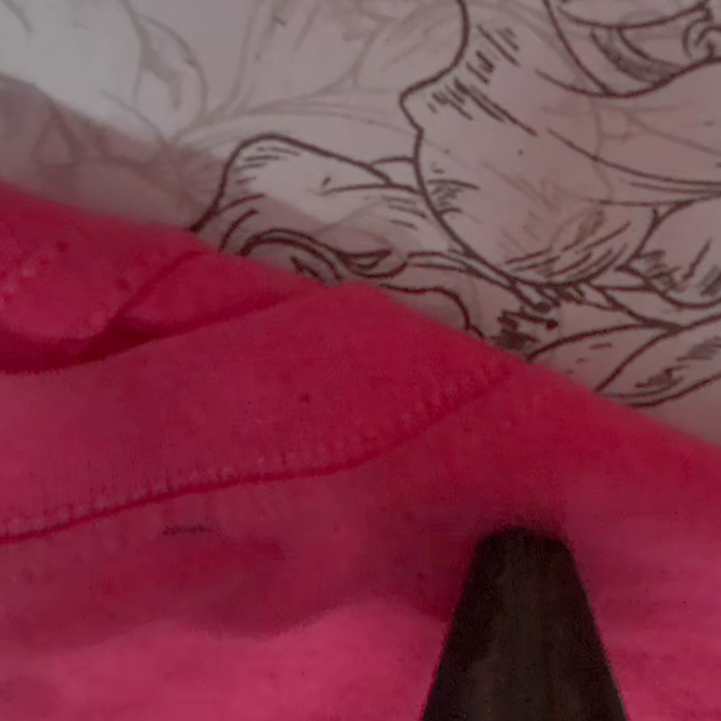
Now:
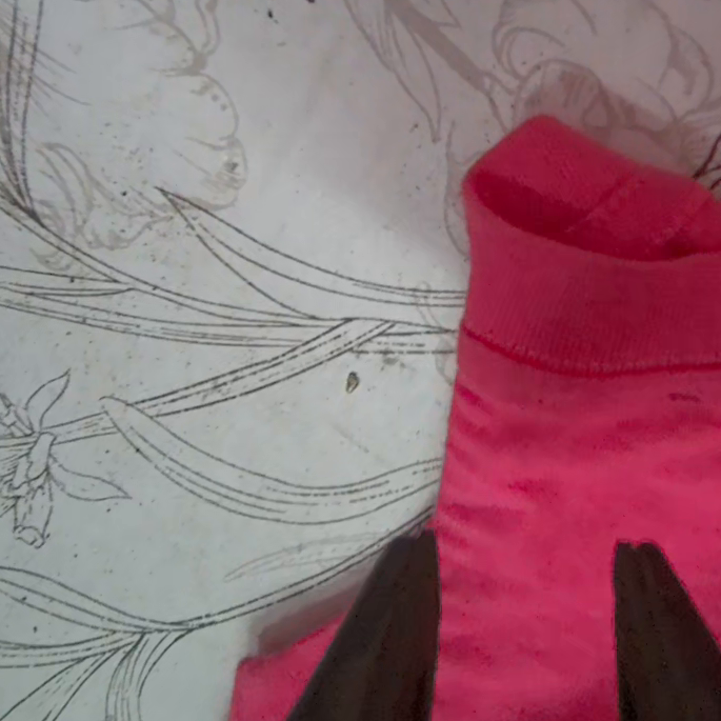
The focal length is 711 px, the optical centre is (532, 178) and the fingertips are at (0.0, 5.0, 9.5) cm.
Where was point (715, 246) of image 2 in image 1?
[182, 326]
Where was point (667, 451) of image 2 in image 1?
[188, 601]
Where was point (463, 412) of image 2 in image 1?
out of view
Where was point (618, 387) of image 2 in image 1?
[68, 543]
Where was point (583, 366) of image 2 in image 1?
[2, 528]
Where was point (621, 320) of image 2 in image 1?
[46, 454]
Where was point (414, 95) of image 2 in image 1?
out of view
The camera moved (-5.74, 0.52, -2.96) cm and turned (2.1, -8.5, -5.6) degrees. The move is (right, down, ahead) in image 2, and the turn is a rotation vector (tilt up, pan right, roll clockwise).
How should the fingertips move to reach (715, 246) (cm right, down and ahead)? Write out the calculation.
In image 1: (182, 326)
Lens distortion: small
Corrected for the turn = (182, 326) rotated by (-2.1, 8.5, 5.6) degrees = (290, 316)
Shift in x = 290 - 715 = -425 px
Pixels from centre = 290 - 532 = -242 px
Depth = (focal length × move right - pixels from centre × move ahead) / shift = (711 × (-5.74) - (-242) × (-2.96)) / (-425) = (-4081.14 - 716.32) / (-425) = -4797.46 / (-425) = 11.3 cm
Right of the camera = (x - centre x) × depth / focal length = (715 - 532) × 11.3 / 711 = 2.9 cm
Down from the camera = (y - centre y) × depth / focal length = (246 - 178) × 11.3 / 711 = 1.1 cm
Offset = (right, down, depth) - fingertips = (2.9, 1.1, 11.3) - (0.0, 5.0, 9.5) = (2.9, -3.9, 1.8) cm
Between the fingers? no
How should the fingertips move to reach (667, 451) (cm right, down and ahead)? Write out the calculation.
In image 1: (188, 601)
Lens distortion: small
Corrected for the turn = (188, 601) rotated by (-2.1, 8.5, 5.6) degrees = (266, 580)
Shift in x = 266 - 667 = -401 px
Pixels from centre = 266 - 532 = -266 px
Depth = (focal length × move right - pixels from centre × move ahead) / shift = (711 × (-5.74) - (-266) × (-2.96)) / (-401) = (-4081.14 - 787.36) / (-401) = -4868.5 / (-401) = 12.1 cm
Right of the camera ≈ 2.3 cm
Down from the camera ≈ 4.4 cm
Offset = (right, down, depth) - fingertips = (2.3, 4.4, 12.1) - (0.0, 5.0, 9.5) = (2.3, -0.6, 2.6) cm
Between the fingers? no
